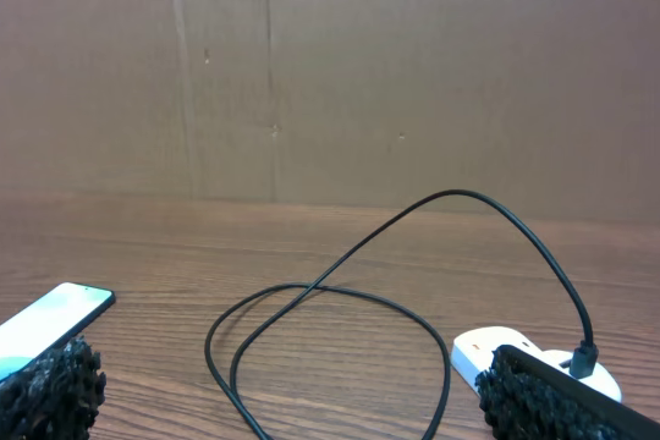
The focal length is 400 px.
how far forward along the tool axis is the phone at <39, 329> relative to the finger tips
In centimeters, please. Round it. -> 22 cm
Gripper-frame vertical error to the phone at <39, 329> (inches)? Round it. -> Down 7 in
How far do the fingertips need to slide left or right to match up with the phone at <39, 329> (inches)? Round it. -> Left 10 in
